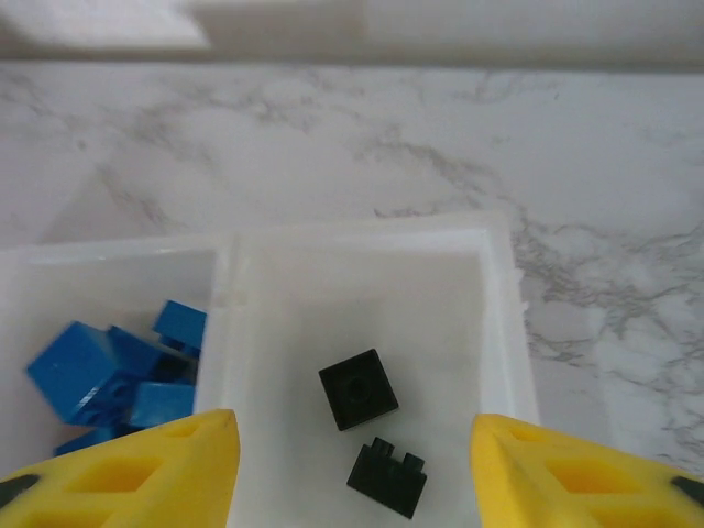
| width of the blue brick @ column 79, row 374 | 4 centimetres |
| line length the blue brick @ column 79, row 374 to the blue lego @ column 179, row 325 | 5 centimetres |
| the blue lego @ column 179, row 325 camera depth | 24 centimetres |
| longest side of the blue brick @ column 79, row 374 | 5 centimetres |
